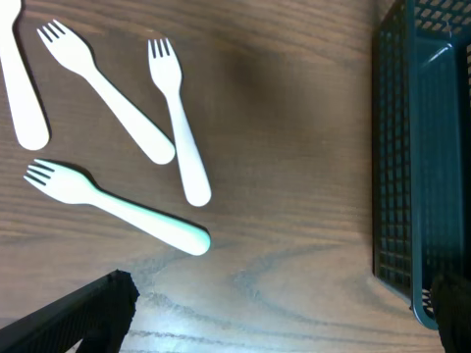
Measured along the approach axis, the fingertips are short of the black basket at [464, 222] by 202 mm.
From the end effector fingertips to the fork at [58, 180] it is 240 mm.
The side offset from the fingertips to the black basket at [464, 222] works out to 190 mm to the right.
